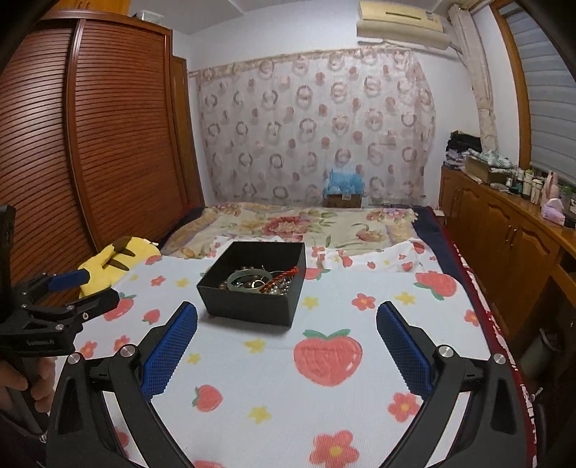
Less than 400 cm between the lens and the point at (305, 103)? yes
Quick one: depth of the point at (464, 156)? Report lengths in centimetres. 132.0 cm
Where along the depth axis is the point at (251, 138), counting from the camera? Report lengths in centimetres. 199.1 cm
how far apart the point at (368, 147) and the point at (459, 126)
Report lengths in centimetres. 101.6 cm
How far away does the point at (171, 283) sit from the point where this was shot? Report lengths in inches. 15.1 in
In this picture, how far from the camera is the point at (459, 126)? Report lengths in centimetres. 140.7 cm
